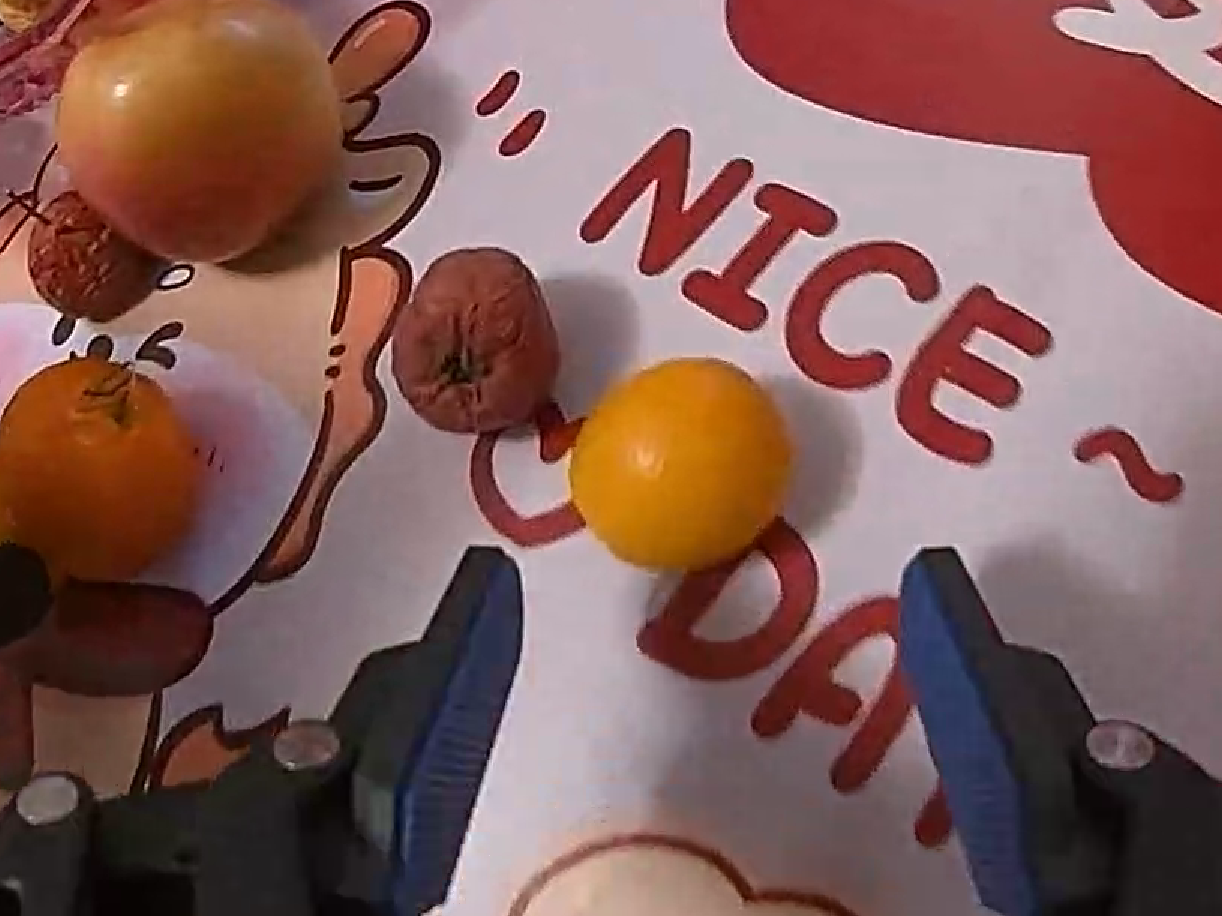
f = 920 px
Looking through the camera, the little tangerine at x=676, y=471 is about thirteen centimetres away.
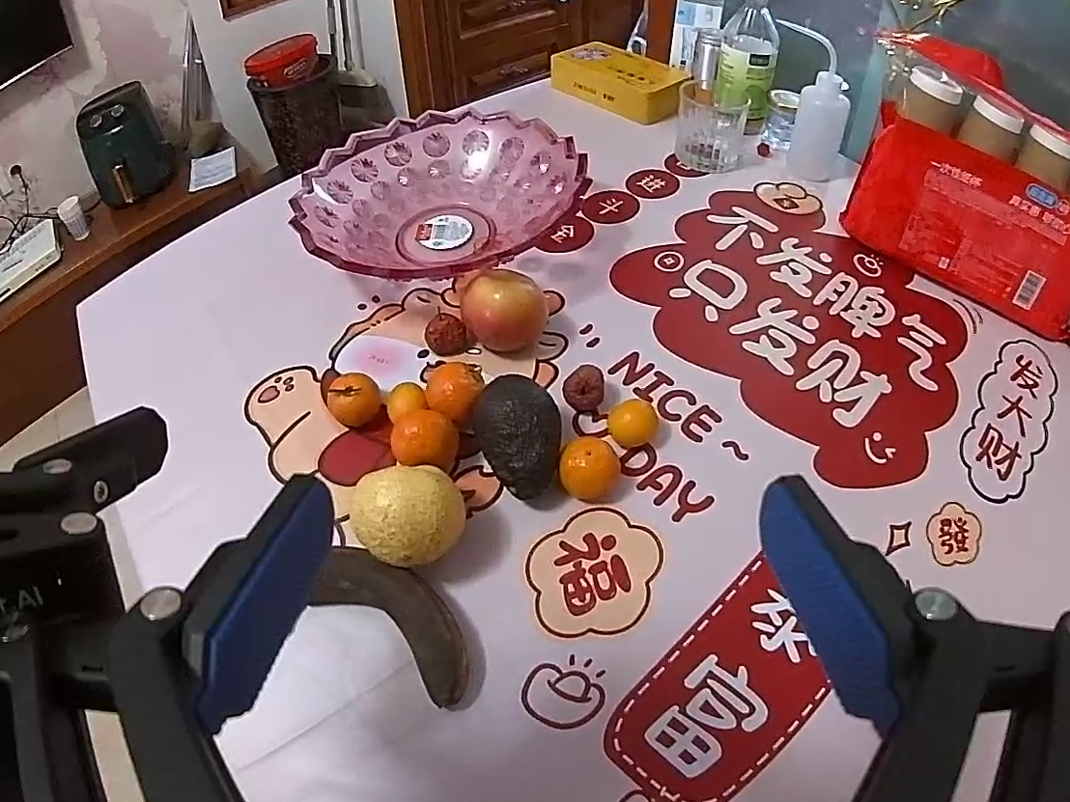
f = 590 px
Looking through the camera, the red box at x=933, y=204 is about forty-seven centimetres away.
